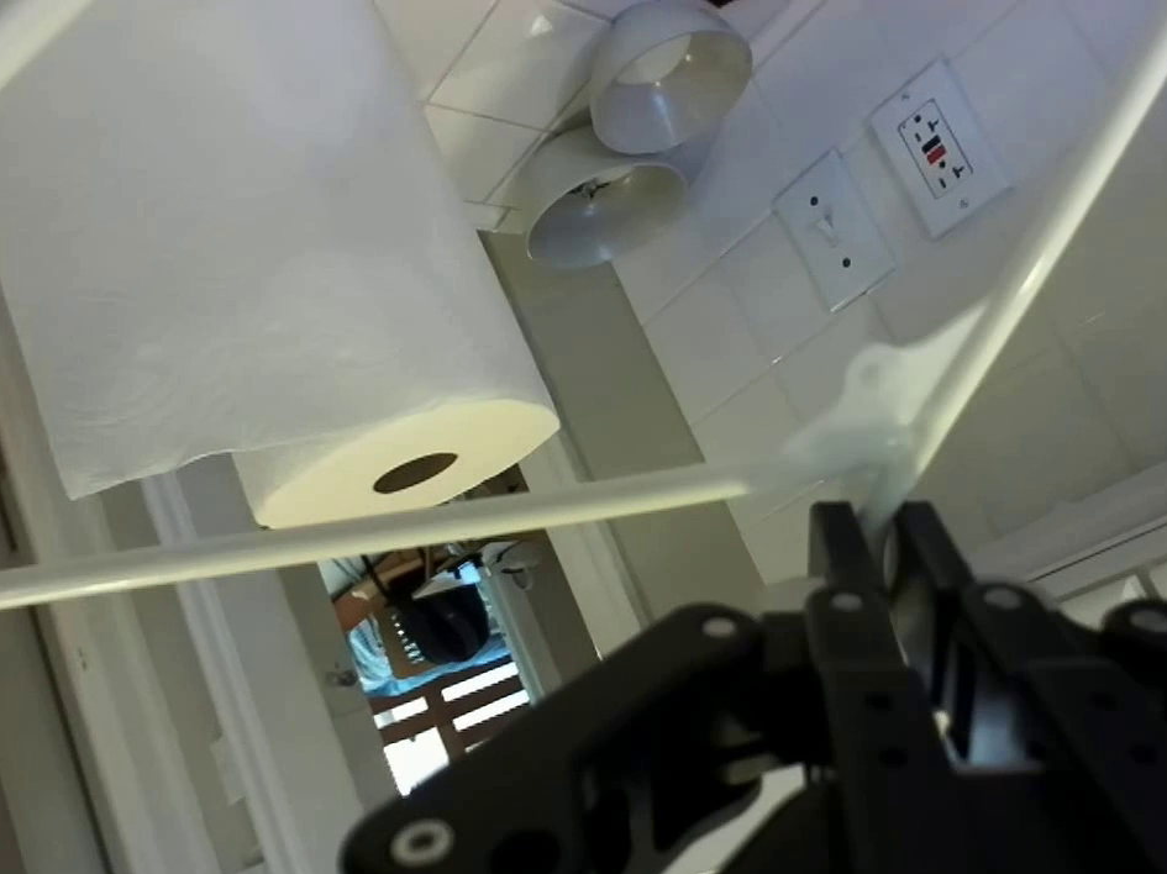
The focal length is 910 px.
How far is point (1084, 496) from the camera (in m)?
0.637
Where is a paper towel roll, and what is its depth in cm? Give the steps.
Position in the image: (252, 258)
Edge pixels: (20, 345), (451, 181)
Apparent size = √((451 - 20)² + (345 - 181)²) = 461 px
Actual size ≈ 21.6 cm
Distance from the camera = focal length · actual size / apparent size = 910 · 21.6 / 461 = 42.6 cm
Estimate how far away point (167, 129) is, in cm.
40.7
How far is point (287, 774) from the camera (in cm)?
147.9
